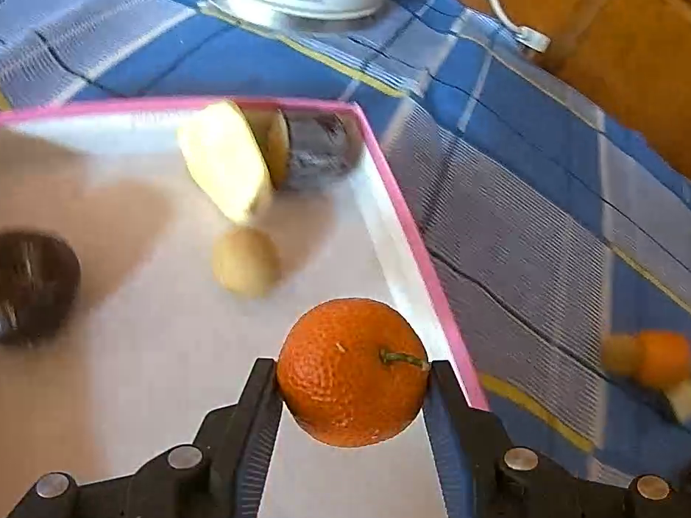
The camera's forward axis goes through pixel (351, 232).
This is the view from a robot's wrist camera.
What are the coordinates, in centimeters, of the tangerine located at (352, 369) in a camera-centered frame with axes x right, y down, z forward?
(0.1, 2.7, 10.2)
